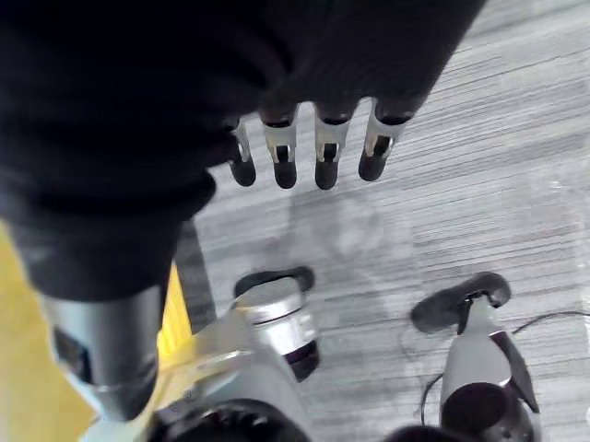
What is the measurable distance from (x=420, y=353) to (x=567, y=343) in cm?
27.0

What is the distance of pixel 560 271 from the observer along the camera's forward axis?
547 millimetres

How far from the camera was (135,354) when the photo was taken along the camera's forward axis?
79mm

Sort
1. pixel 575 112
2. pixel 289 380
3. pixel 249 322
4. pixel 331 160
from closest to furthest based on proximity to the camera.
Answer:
pixel 331 160 → pixel 289 380 → pixel 249 322 → pixel 575 112

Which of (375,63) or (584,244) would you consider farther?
(584,244)

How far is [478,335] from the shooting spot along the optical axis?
1.400 feet

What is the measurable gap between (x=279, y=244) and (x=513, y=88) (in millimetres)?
539

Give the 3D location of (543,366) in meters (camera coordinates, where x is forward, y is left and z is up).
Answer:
(0.573, -0.526, -0.257)

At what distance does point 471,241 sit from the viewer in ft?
1.898

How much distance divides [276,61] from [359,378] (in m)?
0.733

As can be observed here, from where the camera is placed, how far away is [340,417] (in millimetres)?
698

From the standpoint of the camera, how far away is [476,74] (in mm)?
542

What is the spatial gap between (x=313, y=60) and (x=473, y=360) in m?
0.442

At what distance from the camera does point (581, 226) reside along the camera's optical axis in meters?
0.530

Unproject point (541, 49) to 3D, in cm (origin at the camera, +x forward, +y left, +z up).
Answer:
(51.3, -47.4, 34.2)

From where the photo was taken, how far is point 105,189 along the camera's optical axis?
0.052 m

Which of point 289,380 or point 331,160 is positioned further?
point 289,380

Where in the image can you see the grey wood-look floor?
(479, 185)
